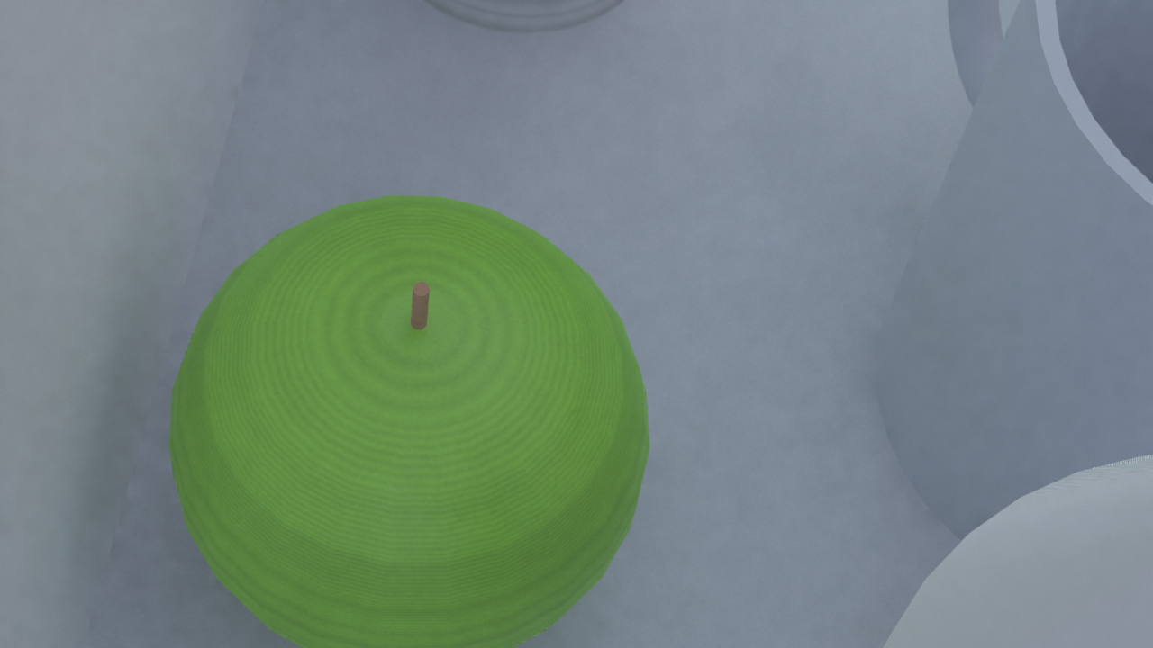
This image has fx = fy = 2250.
Which one is less deep in the scene, pixel column 453, row 285 or pixel column 446, row 17? Reply in plain English.
Looking at pixel column 453, row 285 and pixel column 446, row 17, what sits nearer the lens is pixel column 453, row 285.
Which one is more distant from the lens: pixel column 441, row 461 or pixel column 211, row 3? Reply in plain English.
Of pixel column 441, row 461 and pixel column 211, row 3, the one farther from the camera is pixel column 211, row 3.
camera to pixel column 242, row 517 distance pls
Reply in plain English.
Pixel column 242, row 517 lies at roughly 34.7 centimeters from the camera.
Report the depth value at pixel column 1045, row 358. Reply in plain English.
The distance from the camera to pixel column 1045, row 358 comes out to 36.1 centimeters.
Please report the distance between the lens and pixel column 449, row 328. Reply in plain English.
The distance between the lens and pixel column 449, row 328 is 34.4 centimeters.
